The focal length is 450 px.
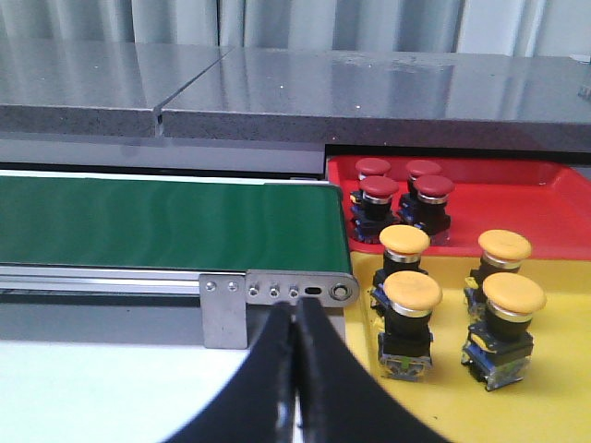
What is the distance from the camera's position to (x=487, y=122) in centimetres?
58.1

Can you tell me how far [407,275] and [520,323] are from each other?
7.5cm

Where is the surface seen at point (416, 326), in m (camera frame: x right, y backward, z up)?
(0.082, -0.304, -0.077)

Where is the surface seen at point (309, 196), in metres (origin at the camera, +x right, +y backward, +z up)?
(0.017, -0.438, 0.014)

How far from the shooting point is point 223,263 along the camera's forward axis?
33.3cm

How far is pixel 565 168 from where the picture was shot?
602 millimetres

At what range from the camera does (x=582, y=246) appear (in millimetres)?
491

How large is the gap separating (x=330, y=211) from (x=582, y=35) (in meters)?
1.061

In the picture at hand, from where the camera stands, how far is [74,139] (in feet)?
2.064

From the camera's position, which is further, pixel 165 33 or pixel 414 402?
pixel 165 33

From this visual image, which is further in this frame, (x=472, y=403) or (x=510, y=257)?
(x=510, y=257)

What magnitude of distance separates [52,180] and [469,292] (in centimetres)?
40.1

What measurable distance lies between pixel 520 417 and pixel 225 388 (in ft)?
0.966

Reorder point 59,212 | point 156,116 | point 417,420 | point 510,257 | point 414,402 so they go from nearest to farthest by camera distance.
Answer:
point 417,420 < point 414,402 < point 510,257 < point 59,212 < point 156,116

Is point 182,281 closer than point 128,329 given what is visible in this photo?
Yes

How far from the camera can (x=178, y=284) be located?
0.327 meters

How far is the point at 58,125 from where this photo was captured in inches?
24.08

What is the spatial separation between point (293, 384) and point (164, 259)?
270 millimetres

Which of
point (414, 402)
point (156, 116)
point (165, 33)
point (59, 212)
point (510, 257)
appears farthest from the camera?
point (165, 33)

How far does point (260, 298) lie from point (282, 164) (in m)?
0.340

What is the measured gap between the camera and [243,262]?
33.4 centimetres

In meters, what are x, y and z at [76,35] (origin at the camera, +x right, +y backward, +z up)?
(-0.566, -1.200, 0.459)

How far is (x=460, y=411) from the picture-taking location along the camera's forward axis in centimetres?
30.3
